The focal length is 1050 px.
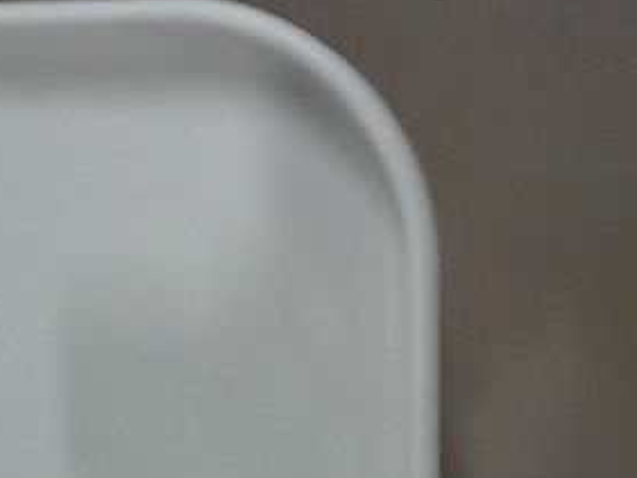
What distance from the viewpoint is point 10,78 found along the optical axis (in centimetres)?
22.2

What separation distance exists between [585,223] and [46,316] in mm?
119

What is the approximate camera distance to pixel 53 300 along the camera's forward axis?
0.211 meters

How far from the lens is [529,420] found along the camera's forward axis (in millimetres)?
245

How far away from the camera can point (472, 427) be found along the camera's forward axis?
0.249 m

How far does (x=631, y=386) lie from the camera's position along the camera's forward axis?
0.236 meters

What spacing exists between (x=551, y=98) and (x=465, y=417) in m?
0.078

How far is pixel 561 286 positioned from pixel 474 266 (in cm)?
2.0

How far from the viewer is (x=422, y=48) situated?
24.3 cm

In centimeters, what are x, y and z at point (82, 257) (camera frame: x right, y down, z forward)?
(-4.8, 0.4, 21.3)

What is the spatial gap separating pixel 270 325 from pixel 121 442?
38 millimetres

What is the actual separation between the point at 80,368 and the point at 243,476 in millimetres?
39

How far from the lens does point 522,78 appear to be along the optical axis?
9.28 inches

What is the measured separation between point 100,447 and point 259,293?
44mm

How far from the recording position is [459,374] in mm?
249

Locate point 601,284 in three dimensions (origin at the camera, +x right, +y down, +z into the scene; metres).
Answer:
(0.064, 0.010, 0.235)

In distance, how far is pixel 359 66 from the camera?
24.8cm

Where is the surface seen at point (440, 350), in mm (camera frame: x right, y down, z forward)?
(29, 26, 250)
